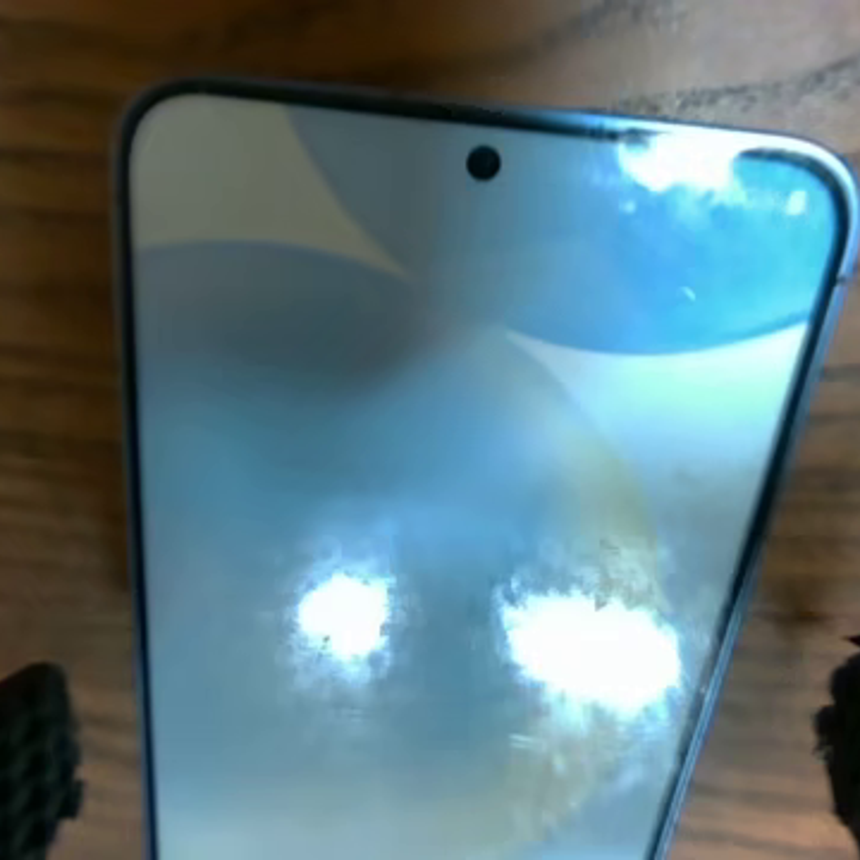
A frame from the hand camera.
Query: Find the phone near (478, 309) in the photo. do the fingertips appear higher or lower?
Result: Lower.
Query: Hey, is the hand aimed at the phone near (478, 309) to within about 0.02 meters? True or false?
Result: False.
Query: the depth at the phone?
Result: 0.088 meters.
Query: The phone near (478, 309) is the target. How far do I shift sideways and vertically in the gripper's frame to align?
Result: 0.006 meters right, 0.046 meters up.
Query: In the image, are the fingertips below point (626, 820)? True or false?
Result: False.
